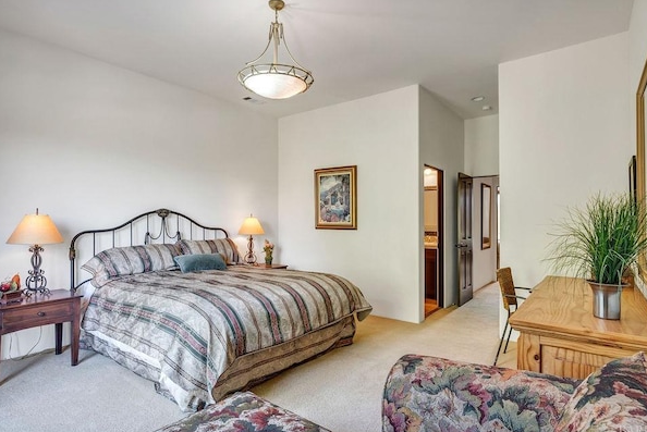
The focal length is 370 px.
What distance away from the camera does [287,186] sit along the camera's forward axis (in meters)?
6.11

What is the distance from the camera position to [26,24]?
331 centimetres

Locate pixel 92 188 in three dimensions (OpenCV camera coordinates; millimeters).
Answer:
(-2457, -287, 3959)

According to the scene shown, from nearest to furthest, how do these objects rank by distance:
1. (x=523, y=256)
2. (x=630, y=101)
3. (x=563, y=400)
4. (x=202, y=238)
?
(x=563, y=400) < (x=630, y=101) < (x=523, y=256) < (x=202, y=238)

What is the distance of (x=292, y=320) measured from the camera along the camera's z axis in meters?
2.97

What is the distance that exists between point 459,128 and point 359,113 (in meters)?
1.87

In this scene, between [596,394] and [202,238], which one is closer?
[596,394]

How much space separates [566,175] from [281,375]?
3328mm

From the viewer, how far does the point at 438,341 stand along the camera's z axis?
13.1 ft

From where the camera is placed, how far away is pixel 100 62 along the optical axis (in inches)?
159

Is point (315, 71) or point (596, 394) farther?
point (315, 71)

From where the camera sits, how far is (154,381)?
2.87 meters

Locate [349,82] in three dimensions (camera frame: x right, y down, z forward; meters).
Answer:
(0.32, -1.65, 4.60)

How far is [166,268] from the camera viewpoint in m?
4.05

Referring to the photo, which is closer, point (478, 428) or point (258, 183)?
point (478, 428)

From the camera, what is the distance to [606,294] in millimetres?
1822

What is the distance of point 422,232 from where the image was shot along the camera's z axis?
477cm

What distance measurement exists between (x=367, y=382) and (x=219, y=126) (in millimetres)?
3911

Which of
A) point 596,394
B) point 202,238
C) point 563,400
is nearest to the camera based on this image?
point 596,394

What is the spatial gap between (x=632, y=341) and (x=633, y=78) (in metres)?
2.61

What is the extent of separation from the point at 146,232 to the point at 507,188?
4.14m

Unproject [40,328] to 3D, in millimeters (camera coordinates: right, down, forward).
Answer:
(-2706, 1076, 3552)

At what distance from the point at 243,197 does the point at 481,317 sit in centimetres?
379
